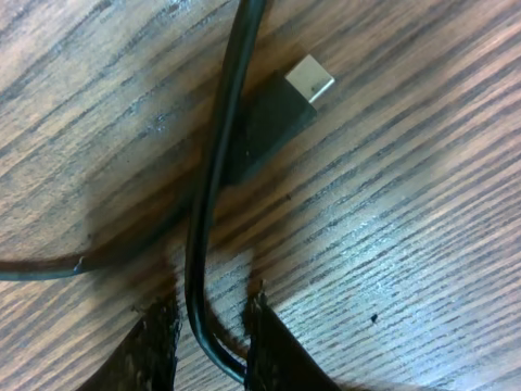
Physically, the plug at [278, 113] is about 2.8 cm in length.
